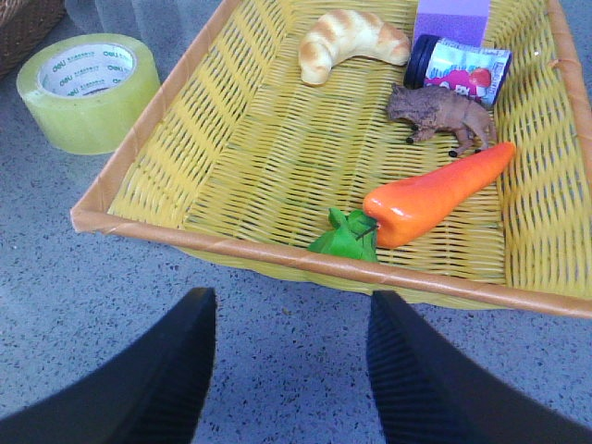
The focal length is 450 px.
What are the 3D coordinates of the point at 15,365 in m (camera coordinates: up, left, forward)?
(-0.091, 0.164, 0.272)

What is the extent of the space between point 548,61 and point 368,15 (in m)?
0.16

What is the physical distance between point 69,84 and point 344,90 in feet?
0.82

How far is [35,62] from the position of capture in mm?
391

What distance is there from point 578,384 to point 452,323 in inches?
2.92

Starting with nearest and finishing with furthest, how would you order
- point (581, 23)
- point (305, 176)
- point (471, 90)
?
point (305, 176)
point (471, 90)
point (581, 23)

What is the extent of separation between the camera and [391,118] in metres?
0.39

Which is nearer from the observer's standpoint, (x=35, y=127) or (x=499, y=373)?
(x=499, y=373)

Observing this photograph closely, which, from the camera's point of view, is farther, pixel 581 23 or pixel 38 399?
pixel 581 23

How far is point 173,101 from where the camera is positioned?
0.32 metres

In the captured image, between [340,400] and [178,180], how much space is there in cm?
17.7

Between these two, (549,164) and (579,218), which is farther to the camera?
(549,164)

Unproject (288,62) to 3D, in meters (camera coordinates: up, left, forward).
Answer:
(0.144, 0.005, 0.444)

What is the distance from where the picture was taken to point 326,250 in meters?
0.25

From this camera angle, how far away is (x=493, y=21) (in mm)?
463

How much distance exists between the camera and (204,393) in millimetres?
103

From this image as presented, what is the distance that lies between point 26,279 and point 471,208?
0.31m

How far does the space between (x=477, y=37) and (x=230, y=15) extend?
214 mm

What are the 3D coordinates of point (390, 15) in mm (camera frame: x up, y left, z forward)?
(203, -101, 476)

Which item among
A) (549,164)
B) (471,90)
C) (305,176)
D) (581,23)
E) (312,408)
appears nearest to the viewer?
(312,408)

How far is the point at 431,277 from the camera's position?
0.22 m

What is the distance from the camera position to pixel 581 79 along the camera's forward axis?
331 millimetres

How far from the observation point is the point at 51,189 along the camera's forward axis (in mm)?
364
